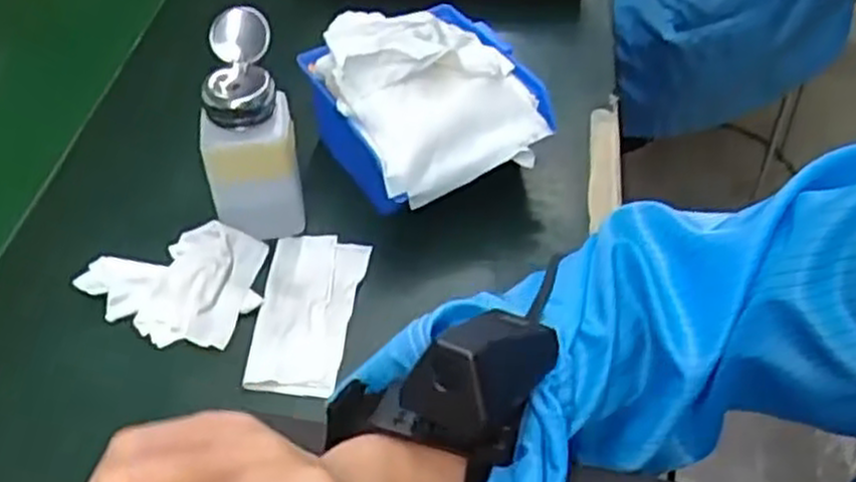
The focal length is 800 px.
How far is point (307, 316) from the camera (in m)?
0.46
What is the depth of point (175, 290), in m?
0.46
